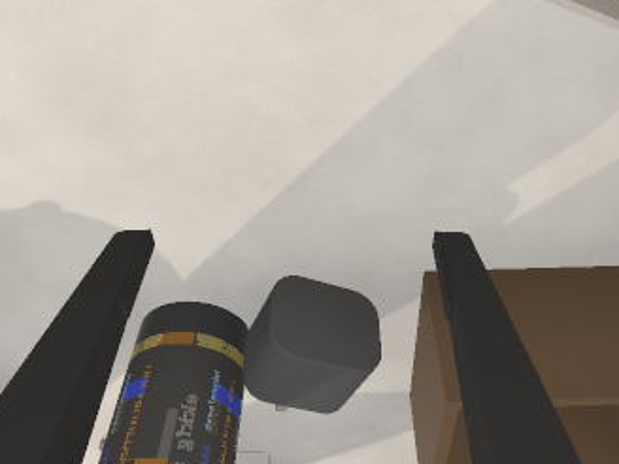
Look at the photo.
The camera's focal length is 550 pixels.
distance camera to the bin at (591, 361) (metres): 0.191
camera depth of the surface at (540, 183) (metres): 0.189
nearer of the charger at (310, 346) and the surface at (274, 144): surface at (274, 144)
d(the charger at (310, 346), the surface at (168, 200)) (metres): 0.073
